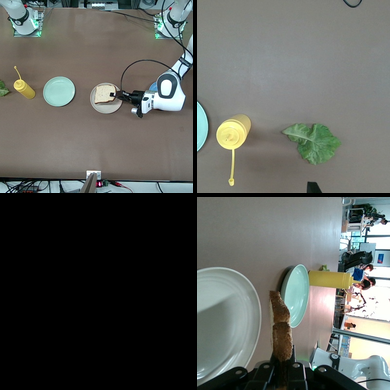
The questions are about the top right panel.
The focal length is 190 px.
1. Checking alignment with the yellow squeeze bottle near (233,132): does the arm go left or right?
left
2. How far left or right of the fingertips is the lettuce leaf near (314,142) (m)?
0.155 meters right
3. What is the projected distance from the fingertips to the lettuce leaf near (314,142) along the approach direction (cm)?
38.1 centimeters
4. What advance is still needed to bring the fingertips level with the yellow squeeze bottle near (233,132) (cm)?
23.6 centimeters
